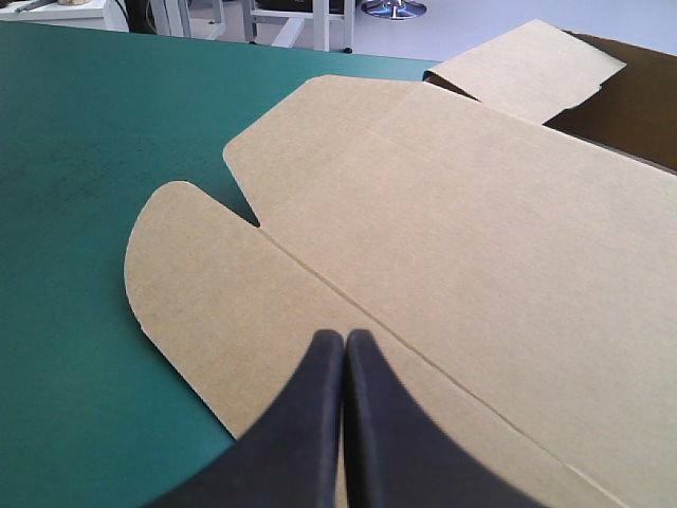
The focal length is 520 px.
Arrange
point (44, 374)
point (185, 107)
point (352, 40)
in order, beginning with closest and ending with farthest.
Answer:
1. point (44, 374)
2. point (185, 107)
3. point (352, 40)

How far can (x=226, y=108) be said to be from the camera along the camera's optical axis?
0.579 metres

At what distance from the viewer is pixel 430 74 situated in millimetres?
448

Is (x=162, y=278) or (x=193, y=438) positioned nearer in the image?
(x=193, y=438)

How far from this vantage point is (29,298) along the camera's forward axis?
13.90 inches

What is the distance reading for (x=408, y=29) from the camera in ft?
8.900

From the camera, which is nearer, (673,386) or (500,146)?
(673,386)

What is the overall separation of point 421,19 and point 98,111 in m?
2.565

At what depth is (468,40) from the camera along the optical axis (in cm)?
259.5

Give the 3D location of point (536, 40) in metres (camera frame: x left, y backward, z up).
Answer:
(-0.191, -0.503, 0.180)

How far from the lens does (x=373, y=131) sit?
1.346ft

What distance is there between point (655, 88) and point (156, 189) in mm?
465

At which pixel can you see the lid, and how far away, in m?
(444,243), 0.334 m

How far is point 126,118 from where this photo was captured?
1.823ft

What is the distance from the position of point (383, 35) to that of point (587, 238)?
2509 millimetres

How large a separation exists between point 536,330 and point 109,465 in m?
0.235

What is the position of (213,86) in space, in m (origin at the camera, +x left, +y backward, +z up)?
(0.146, -0.622, 0.170)

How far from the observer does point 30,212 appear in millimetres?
426
